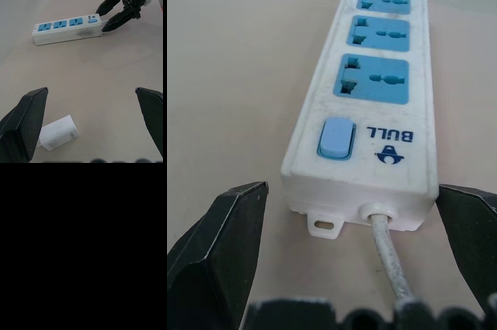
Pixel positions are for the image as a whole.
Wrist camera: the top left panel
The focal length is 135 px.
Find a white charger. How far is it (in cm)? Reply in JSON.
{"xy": [58, 132], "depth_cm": 16.7}
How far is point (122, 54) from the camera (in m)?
0.287
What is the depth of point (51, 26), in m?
0.333
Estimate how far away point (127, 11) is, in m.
0.275
